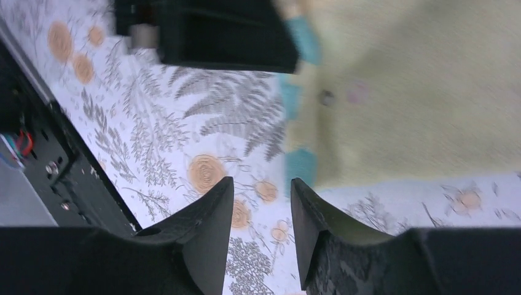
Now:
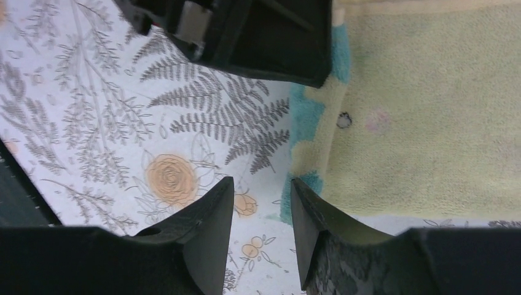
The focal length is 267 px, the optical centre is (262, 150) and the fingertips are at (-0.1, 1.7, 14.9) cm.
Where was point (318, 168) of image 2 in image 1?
[310, 145]
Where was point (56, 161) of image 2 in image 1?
[129, 172]
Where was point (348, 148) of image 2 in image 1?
[335, 122]
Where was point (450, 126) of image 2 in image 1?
[430, 83]
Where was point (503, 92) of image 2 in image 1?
[478, 35]
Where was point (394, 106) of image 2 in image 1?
[370, 73]
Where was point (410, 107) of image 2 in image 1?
[385, 71]
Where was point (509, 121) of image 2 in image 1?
[493, 64]
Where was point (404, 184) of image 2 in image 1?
[396, 147]
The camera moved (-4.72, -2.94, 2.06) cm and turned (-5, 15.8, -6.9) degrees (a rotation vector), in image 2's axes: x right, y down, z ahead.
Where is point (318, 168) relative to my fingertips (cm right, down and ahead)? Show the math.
Match in image 1: (310, 145)
Lens distortion: small
Without the rotation = (310, 145) rotated by (5, -15.8, 6.9) degrees = (238, 123)
Parallax in x = 238 - 318 = -80 px
Pixels from centre = 238 - 262 = -24 px
Depth = (focal length * move right - pixels from centre * move ahead) / parallax = (267 * (-4.72) - (-24) * 2.06) / (-80) = (-1260.24 - (-49.44)) / (-80) = -1210.8 / (-80) = 15.1 cm
Right of the camera = (x - centre x) * depth / focal length = (318 - 262) * 15.1 / 267 = 3.2 cm
Down from the camera = (y - centre y) * depth / focal length = (168 - 150) * 15.1 / 267 = 1.0 cm
From the fingertips = (right, down, depth) - fingertips = (3.2, 1.0, 15.1) - (-0.1, 1.7, 14.9) = (3.3, -0.7, 0.2) cm
If I closed now, would that point be between the fingertips? maybe
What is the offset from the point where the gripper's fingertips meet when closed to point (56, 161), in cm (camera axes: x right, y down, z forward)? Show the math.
Match in image 1: (129, 172)
Lens distortion: small
Without the rotation = (129, 172) rotated by (5, -15.8, 6.9) degrees = (19, 126)
Parallax in x = 19 - 56 = -37 px
Pixels from centre = 19 - 262 = -243 px
Depth = (focal length * move right - pixels from centre * move ahead) / parallax = (267 * (-4.72) - (-243) * 2.06) / (-37) = (-1260.24 - (-500.58)) / (-37) = -759.66 / (-37) = 20.5 cm
Right of the camera ≈ -16.0 cm
Down from the camera ≈ 0.9 cm
From the fingertips = (right, down, depth) - fingertips = (-16.0, 0.9, 20.5) - (-0.1, 1.7, 14.9) = (-15.9, -0.8, 5.6) cm
If I closed now, would that point be between the fingertips? no
